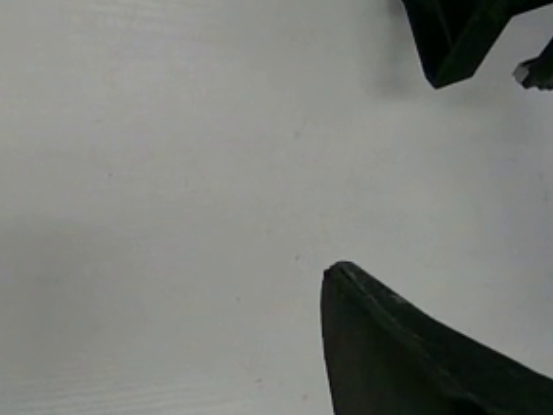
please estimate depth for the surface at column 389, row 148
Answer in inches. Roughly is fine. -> 16
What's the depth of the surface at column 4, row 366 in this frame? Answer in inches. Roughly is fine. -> 13
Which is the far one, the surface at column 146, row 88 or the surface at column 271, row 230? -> surface at column 271, row 230
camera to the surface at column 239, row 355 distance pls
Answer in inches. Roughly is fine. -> 16
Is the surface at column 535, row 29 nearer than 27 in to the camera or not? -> Yes
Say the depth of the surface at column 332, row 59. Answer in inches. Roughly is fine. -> 15
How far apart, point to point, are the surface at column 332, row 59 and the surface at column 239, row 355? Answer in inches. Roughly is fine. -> 6
